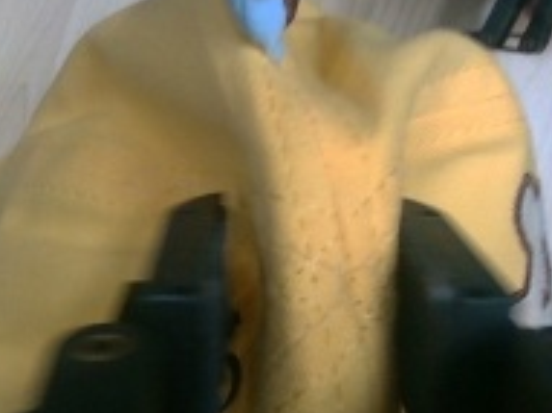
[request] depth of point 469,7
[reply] 39.8 cm
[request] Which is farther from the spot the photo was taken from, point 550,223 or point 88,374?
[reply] point 550,223
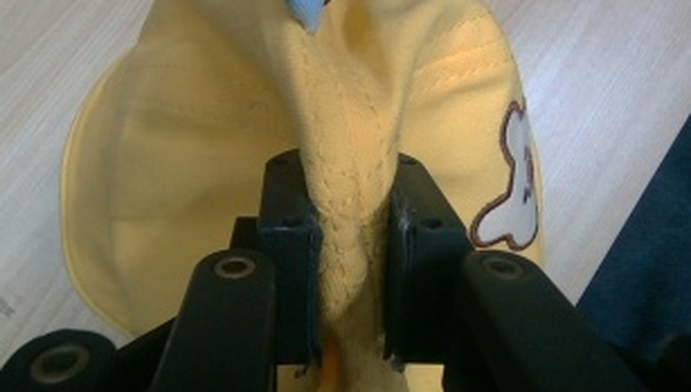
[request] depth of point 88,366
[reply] 5.5 cm
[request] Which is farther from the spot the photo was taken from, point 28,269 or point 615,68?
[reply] point 615,68
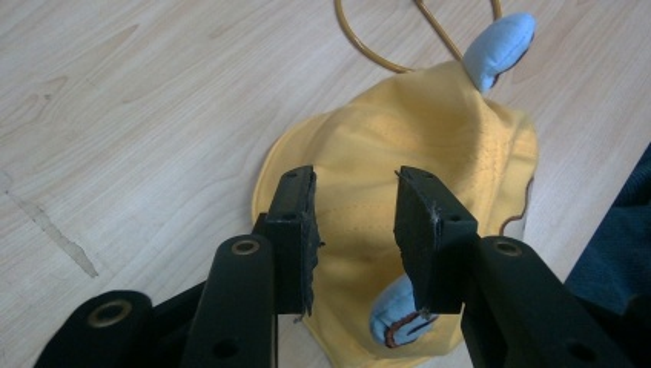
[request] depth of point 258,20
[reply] 29.9 cm
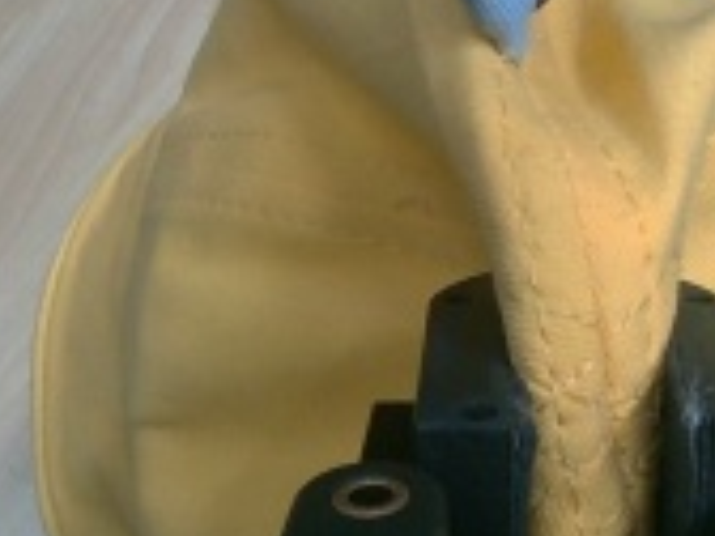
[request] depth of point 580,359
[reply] 8.6 cm
